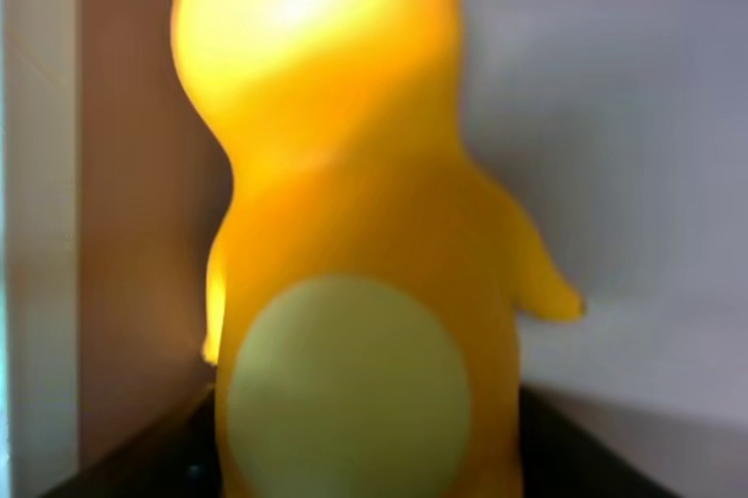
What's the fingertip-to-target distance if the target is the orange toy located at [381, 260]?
4.1cm
